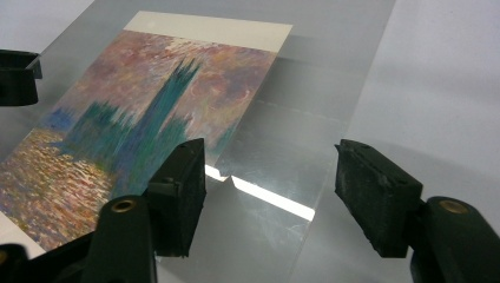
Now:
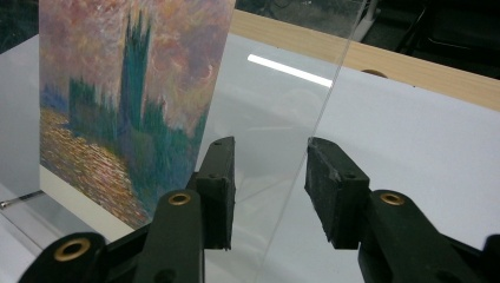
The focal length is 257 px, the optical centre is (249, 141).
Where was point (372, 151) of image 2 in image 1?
[440, 162]
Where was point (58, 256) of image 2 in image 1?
on the gripper
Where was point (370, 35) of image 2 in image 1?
out of view
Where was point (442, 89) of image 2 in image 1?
out of view
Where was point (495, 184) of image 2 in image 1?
out of view
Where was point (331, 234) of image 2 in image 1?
on the gripper
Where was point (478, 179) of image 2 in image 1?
out of view
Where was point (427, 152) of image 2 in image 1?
out of view
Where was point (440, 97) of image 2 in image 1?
out of view
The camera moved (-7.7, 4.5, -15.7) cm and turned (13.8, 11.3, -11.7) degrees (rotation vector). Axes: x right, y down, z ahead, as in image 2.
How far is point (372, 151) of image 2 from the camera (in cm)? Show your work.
In image 1: (440, 162)
Lens distortion: small
Corrected for the turn = (440, 162) rotated by (-13.8, -11.3, 11.7) degrees = (366, 253)
Disparity in y = 253 - 151 = 102 px
Pixels from centre = 253 - 141 = 112 px
Depth = (focal length * move down - pixels from centre * move ahead) / disparity = (257 * 4.5 - 112 * (-15.7)) / 102 = (1156.5 - (-1758.4)) / 102 = 2914.9 / 102 = 28.6 cm
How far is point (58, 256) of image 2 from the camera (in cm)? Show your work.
In image 1: it moves with the camera, so can't triangulate
Depth by eye ~ 5.3 cm
